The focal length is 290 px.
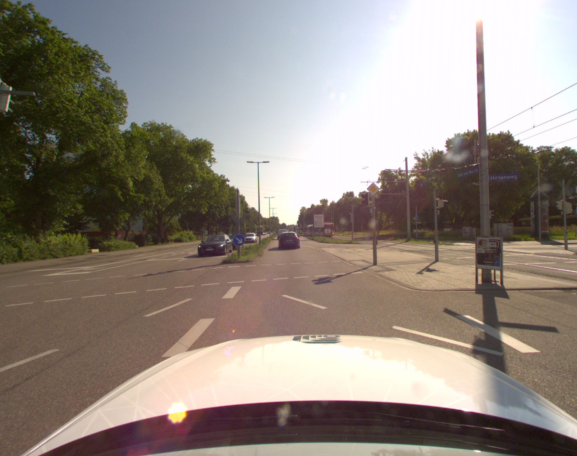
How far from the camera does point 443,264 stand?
11681 mm

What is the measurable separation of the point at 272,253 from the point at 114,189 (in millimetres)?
19419

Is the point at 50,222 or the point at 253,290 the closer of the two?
the point at 253,290

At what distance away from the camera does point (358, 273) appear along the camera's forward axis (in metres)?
9.84

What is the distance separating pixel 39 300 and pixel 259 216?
23.1 meters

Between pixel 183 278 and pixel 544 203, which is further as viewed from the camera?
pixel 544 203

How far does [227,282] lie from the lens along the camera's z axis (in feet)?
28.3

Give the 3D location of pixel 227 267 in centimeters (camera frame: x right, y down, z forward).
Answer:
(-248, 162, 1241)

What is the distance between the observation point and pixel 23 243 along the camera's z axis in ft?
68.5

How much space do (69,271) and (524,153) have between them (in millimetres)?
59960

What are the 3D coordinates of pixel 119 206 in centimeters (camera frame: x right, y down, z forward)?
(-1816, -231, 3320)

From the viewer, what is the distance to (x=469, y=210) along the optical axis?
53.8 meters

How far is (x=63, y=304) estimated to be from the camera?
6893 millimetres

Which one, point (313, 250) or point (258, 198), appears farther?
point (258, 198)

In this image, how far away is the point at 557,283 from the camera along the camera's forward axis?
720 centimetres

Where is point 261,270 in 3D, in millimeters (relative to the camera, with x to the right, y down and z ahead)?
(-942, 1589, 11075)

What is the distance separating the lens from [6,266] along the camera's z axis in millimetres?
17708

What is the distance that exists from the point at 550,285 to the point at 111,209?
35.9 metres

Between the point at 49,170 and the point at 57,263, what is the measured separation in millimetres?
8263

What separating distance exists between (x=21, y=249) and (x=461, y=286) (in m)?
25.3

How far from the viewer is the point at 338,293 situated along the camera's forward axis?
6636 millimetres

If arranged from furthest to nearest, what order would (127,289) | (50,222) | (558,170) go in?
(558,170)
(50,222)
(127,289)

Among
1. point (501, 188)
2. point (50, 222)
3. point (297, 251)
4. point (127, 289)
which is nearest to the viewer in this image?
point (127, 289)
